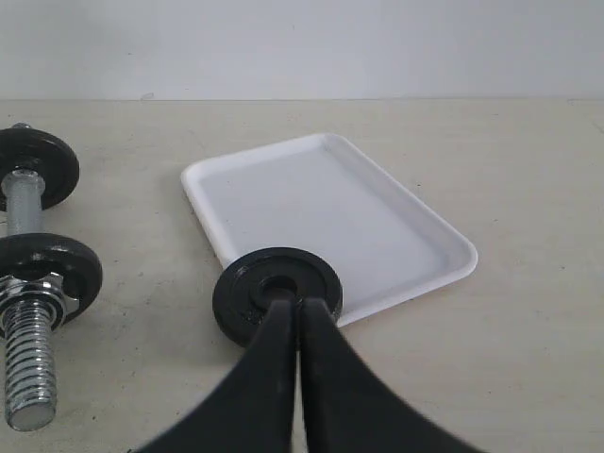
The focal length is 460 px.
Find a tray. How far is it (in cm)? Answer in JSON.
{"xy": [321, 202], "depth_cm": 46.6}
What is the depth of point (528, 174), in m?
0.510
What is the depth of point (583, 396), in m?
0.295
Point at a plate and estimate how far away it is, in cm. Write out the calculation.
Pixel: (247, 293)
Endpoints: (213, 310), (334, 272)
Size in pixels = sqrt((334 - 213)^2 + (310 - 272)^2) = 127 px
Actual size ≈ 9.3 cm
Distance from the camera = focal length * actual size / size in pixels = 460 * 9.3 / 127 = 33.7 cm
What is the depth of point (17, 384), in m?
0.238
